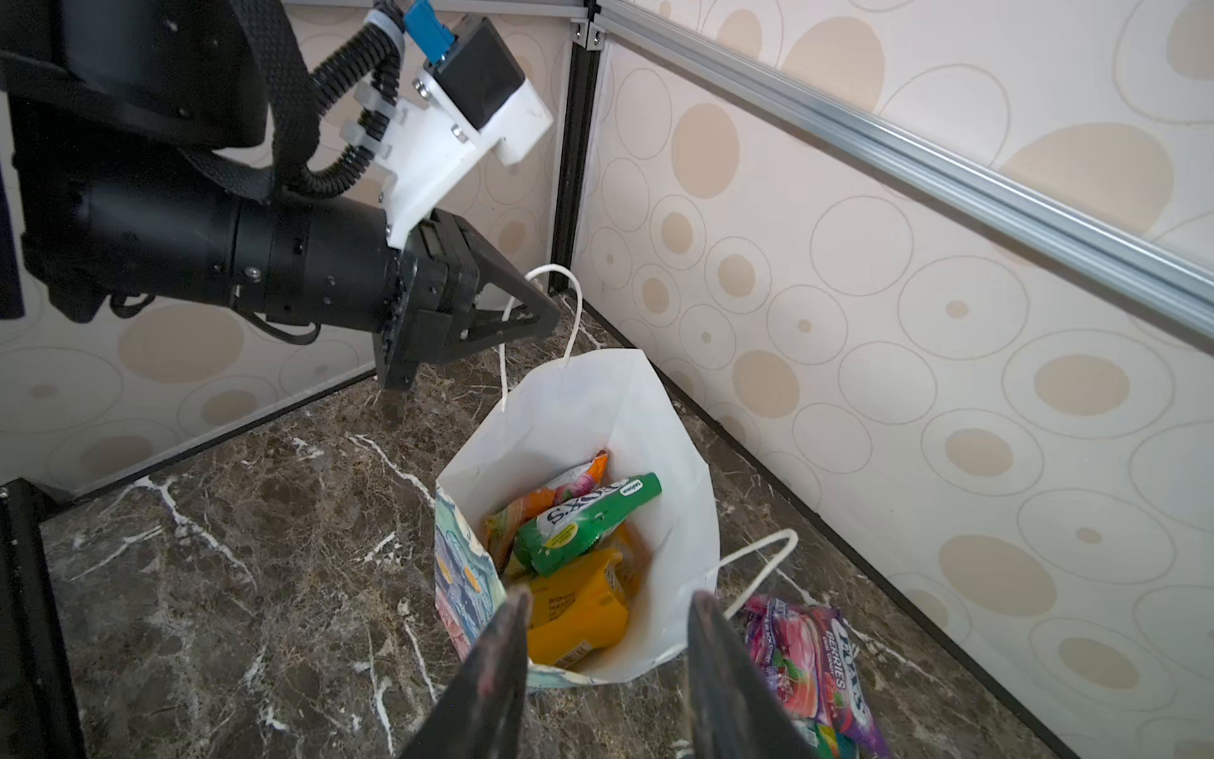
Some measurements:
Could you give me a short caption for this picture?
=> Robot arm holding a bag of packets
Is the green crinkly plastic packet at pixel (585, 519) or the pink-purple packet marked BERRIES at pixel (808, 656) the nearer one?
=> the green crinkly plastic packet
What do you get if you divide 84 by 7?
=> Dividing 84 by 7 gives 12.
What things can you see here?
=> Robot arm, paper bag, colourful packets, marbled surface, patterned walls
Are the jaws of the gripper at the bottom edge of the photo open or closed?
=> They are open, with a clear gap between them.
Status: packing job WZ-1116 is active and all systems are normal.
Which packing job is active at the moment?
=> The active packing job is WZ-1116.
